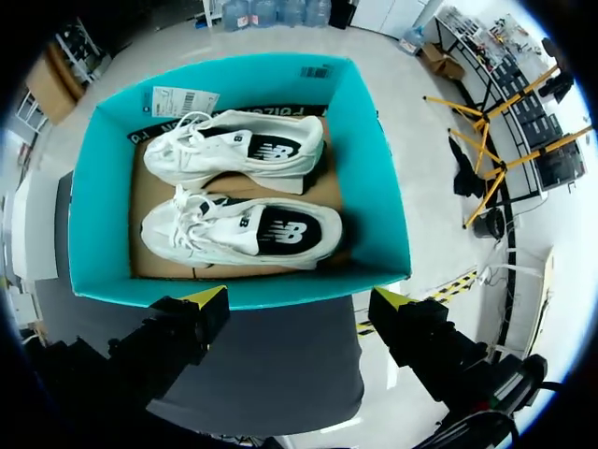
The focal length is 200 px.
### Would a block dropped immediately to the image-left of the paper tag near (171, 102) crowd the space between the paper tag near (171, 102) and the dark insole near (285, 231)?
no

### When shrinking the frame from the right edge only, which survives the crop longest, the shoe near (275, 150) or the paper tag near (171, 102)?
the paper tag

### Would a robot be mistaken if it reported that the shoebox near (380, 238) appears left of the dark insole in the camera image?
yes

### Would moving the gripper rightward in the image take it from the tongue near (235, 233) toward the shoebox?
yes

